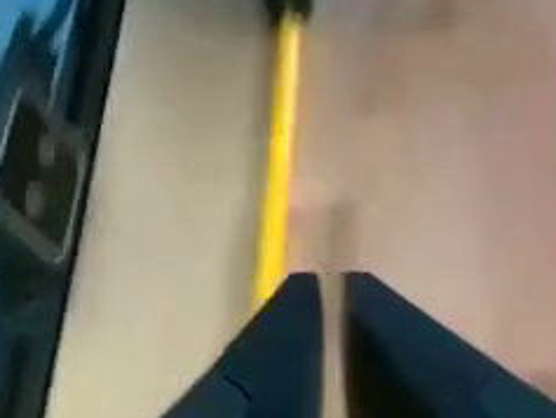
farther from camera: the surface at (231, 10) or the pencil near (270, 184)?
The surface at (231, 10).

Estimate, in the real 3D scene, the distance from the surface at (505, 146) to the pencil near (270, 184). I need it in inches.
Roughly 3.1 in.

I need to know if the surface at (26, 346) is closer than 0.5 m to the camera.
Yes.

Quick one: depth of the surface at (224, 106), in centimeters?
Roughly 27.4 cm.

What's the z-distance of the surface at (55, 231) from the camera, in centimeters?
Roughly 23.6 cm.

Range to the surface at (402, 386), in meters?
Roughly 0.075 m.

